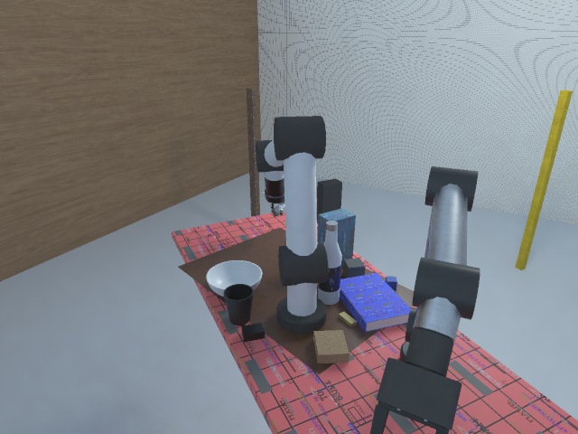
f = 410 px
- How far does the camera sit from the box at x=330, y=346?
- It's 936 mm away.
- Distance, the bowl at x=233, y=275 to the box at x=330, y=346?
- ~411 mm
- which is deeper the bowl at x=233, y=275 or the point at x=299, y=245
- The bowl at x=233, y=275 is more distant.
